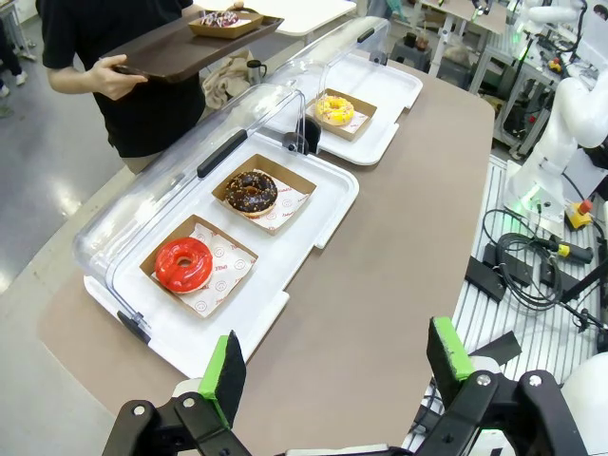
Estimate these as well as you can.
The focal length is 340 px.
**Question:** Need the farther of the red donut at (183, 263) and the point at (37, 154) from the camera.
**Answer:** point at (37, 154)

**Question:** Is the point at (532, 109) or is the table at (532, 267) the farther one from the camera?
**Answer:** point at (532, 109)

**Question:** I'm checking: the purple-iced donut at (219, 19) further than 100 centimetres from the camera? True or false?
**Answer:** false

**Question:** Please tell me whether the yellow donut at (334, 109) or the point at (350, 62) is farther from the camera.
**Answer:** point at (350, 62)

**Question:** Who's farther from the camera here, the point at (129, 285) or the chocolate donut at (251, 191)?
**Answer:** chocolate donut at (251, 191)

**Question:** Could you check which is nearer to the camera, the point at (398, 76) or the point at (494, 95)?
**Answer:** point at (398, 76)

**Question:** Say the depth of the point at (199, 160). [cm] Number only.
**Answer:** 40.5

